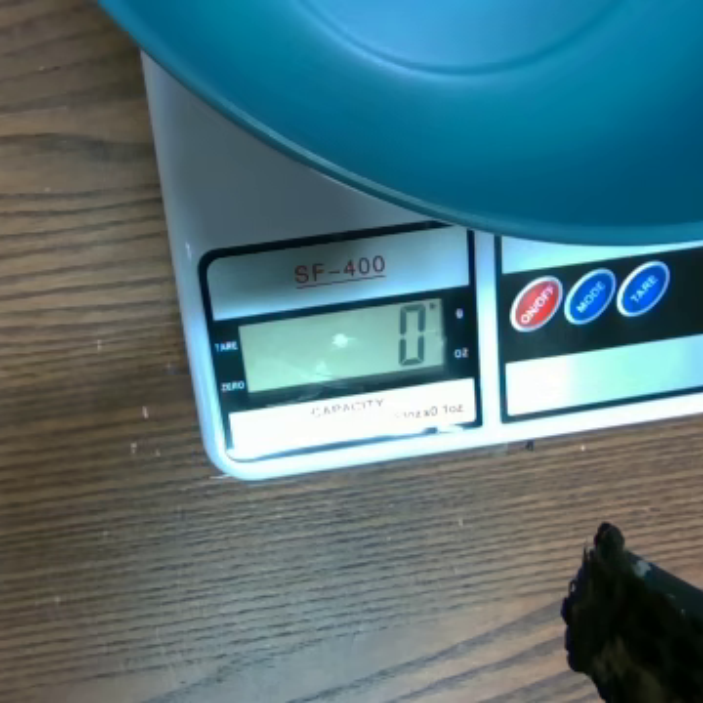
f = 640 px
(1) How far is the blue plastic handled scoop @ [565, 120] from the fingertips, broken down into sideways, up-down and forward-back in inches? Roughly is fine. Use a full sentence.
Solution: My fingers reach the blue plastic handled scoop @ [565, 120] once I move 2 inches right, 2 inches up and 3 inches forward.
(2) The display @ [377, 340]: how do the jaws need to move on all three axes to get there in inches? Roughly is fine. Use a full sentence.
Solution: For the tool tip to get to the display @ [377, 340], move it 1 inch right, 0 inches up and 3 inches forward.
